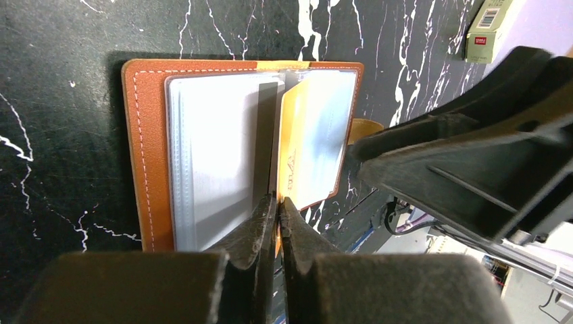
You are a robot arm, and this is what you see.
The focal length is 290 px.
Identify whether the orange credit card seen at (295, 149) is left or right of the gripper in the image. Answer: right
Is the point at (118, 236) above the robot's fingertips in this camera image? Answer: No.
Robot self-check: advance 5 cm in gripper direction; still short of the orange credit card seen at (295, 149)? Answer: No.
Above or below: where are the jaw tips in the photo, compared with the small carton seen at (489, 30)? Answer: Below.
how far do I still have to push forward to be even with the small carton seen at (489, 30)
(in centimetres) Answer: 27.4
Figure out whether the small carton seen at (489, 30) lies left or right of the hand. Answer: right
